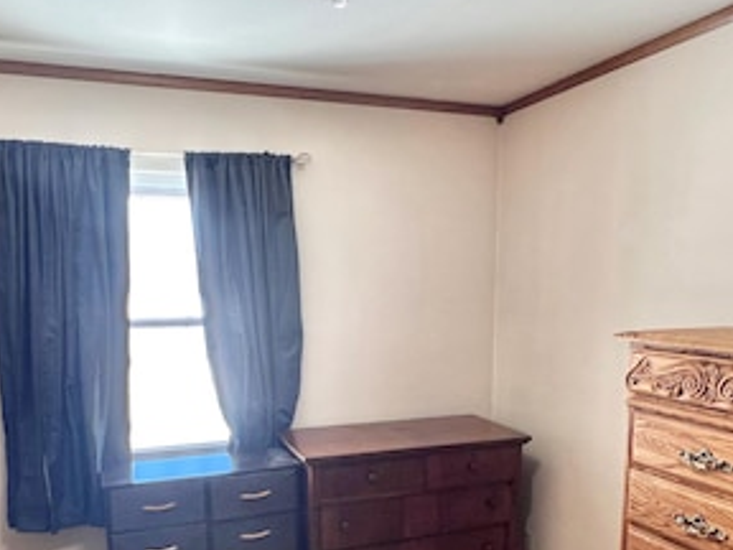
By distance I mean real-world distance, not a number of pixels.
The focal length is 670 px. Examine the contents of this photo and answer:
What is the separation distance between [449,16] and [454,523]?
2091mm

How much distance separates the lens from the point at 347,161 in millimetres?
3342

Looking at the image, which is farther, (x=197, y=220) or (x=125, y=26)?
(x=197, y=220)

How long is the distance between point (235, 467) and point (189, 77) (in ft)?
5.55

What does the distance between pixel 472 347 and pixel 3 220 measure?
229 cm

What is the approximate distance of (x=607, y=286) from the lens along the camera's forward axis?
2.87 metres

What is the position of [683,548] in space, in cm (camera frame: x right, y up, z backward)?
(90, -79, -183)

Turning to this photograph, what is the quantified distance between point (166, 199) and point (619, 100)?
1972 millimetres

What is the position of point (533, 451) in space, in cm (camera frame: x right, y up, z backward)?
(83, -90, -326)

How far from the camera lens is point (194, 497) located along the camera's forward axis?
2644mm

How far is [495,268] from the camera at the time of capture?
142 inches

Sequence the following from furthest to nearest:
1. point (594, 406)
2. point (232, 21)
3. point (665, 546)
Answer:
point (594, 406) > point (232, 21) > point (665, 546)

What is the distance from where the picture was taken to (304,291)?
10.6 feet

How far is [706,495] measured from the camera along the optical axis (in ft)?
5.84

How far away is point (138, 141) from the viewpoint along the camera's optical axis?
297cm

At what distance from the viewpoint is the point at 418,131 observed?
11.4 ft

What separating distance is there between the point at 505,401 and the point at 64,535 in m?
2.25

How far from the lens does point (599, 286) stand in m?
2.91

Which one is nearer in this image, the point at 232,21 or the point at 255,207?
the point at 232,21

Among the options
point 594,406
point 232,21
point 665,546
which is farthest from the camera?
point 594,406

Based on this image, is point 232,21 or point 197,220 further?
point 197,220

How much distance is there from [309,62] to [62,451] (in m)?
1.92

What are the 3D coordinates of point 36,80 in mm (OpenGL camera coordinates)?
(-1351, 764, -2829)
